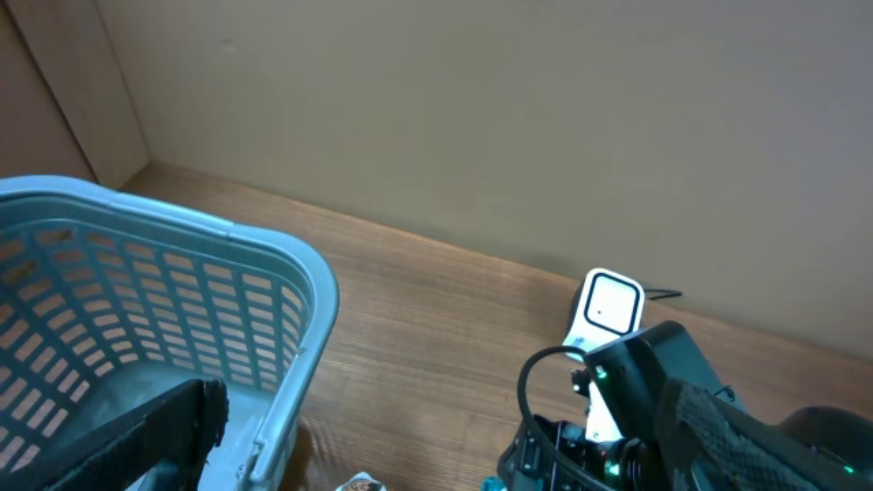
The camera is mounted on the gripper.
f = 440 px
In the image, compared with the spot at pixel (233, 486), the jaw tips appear higher.
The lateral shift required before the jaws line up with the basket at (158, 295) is 26.8 centimeters left.
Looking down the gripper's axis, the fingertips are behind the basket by 28.8 centimeters.
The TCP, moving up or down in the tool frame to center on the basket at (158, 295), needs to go 15.6 centimeters down.
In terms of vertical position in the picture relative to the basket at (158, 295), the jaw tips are further down.
